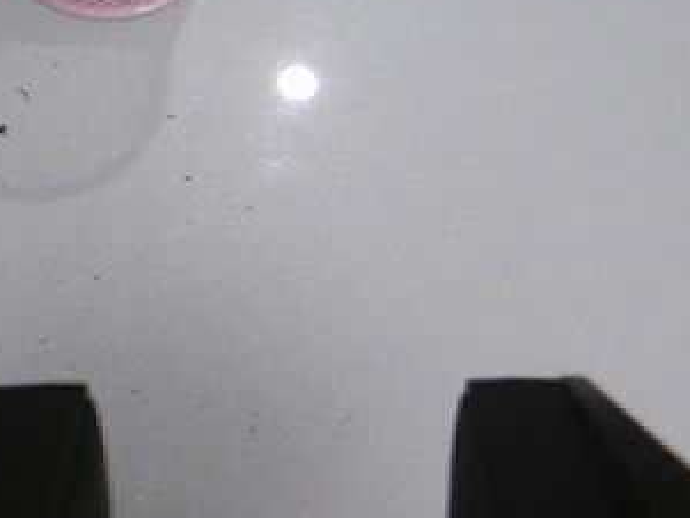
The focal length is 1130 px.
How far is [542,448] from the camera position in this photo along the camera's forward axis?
4.22 inches

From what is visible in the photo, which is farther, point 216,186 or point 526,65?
point 526,65

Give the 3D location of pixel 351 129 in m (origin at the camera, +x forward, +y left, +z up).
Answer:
(0.400, -0.003, 0.046)

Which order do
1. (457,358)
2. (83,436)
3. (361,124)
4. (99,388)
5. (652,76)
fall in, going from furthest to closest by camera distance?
(652,76) > (361,124) > (457,358) > (99,388) > (83,436)

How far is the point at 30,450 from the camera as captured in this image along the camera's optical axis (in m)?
0.10

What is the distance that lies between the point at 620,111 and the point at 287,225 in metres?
0.14

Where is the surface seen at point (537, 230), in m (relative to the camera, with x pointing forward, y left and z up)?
(0.398, -0.066, 0.010)

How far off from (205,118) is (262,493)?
13.0 centimetres

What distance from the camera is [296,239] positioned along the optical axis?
0.38m

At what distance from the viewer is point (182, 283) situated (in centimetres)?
36.5

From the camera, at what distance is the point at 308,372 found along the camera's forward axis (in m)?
0.36

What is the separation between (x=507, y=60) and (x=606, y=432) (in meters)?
0.33

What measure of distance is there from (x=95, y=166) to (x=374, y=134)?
9.9 centimetres

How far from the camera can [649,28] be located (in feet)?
1.45

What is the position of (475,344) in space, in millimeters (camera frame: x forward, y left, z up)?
(377, -42, -28)

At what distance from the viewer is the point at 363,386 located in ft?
1.19

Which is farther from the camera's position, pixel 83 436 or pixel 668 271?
pixel 668 271

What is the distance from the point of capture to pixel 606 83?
0.43m

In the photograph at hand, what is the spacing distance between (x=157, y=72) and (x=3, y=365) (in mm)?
117

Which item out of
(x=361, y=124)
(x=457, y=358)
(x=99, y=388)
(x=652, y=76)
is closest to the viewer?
(x=99, y=388)

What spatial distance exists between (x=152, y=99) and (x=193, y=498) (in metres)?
0.14

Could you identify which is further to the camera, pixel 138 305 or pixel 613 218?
pixel 613 218

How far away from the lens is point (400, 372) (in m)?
0.37
